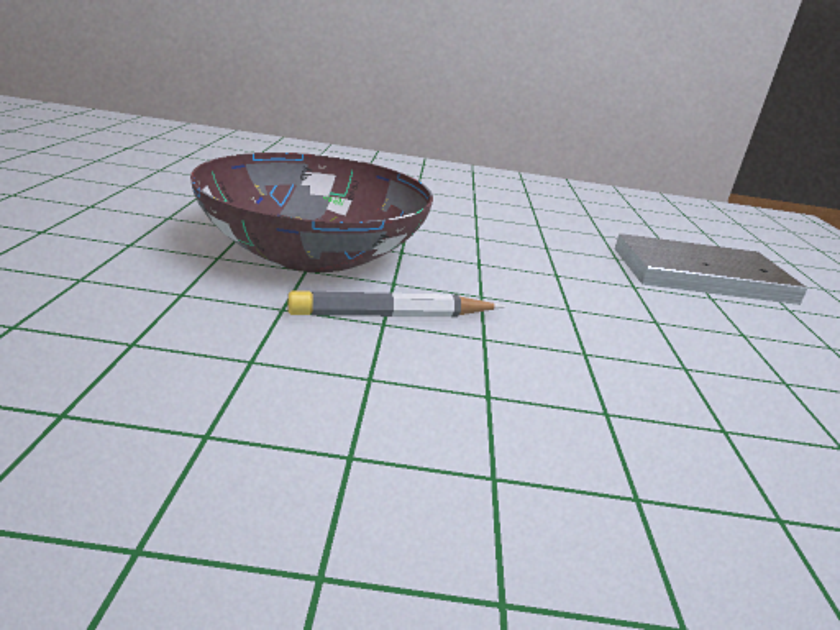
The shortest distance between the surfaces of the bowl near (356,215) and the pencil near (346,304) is 2 cm.
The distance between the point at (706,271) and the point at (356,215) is 20 cm.
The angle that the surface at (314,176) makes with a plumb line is 29 degrees.
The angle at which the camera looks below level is 27 degrees.
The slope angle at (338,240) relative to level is 66 degrees.
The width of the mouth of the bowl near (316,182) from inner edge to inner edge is 11 cm.
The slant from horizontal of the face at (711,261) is 0 degrees.
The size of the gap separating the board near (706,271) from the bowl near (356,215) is 12 cm.
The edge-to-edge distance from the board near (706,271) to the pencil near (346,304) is 10 cm.
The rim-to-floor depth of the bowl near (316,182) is 3 cm.
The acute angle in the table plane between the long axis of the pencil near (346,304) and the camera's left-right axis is 13 degrees.
